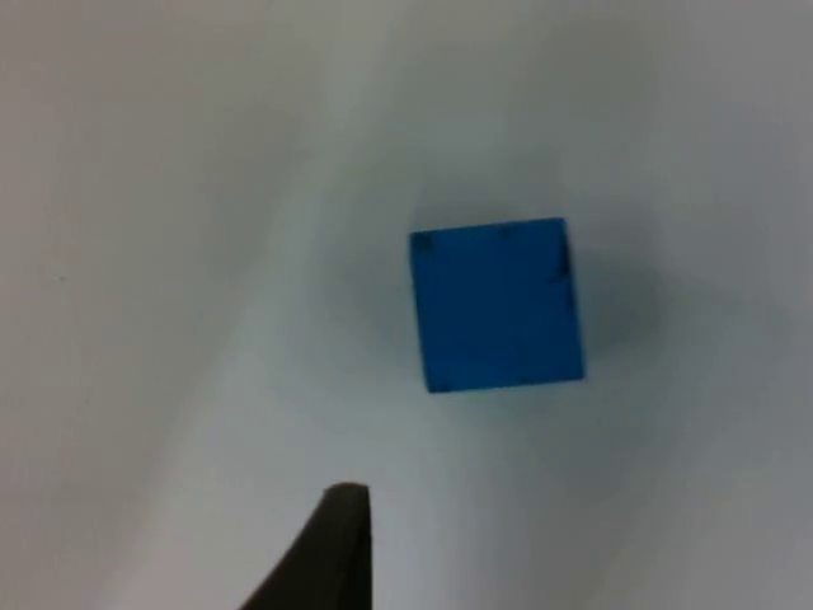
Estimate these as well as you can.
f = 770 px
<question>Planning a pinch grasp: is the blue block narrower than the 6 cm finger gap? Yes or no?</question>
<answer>Yes.</answer>
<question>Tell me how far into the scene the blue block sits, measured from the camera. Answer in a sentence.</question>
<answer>From the lens, the blue block is about 23.2 cm away.</answer>
